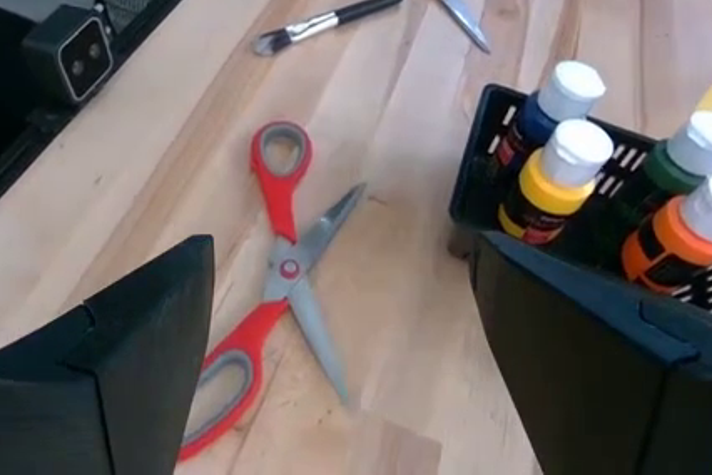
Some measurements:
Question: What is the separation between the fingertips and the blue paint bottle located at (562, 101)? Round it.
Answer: about 21 cm

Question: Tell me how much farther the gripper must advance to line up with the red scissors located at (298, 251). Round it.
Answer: about 18 cm

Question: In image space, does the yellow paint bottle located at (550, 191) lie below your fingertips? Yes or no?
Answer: no

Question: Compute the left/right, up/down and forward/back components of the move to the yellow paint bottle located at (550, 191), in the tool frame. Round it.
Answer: 11 cm to the right, then 4 cm down, then 14 cm forward

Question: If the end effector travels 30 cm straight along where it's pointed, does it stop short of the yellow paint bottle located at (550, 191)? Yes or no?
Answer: no

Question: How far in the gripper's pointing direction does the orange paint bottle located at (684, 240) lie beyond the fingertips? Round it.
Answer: about 13 cm

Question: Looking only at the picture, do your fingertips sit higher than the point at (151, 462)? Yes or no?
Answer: yes

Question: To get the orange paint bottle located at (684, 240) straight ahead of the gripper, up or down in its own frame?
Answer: down

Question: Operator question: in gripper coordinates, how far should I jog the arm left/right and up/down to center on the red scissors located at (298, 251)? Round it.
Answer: 1 cm to the left, then 10 cm down

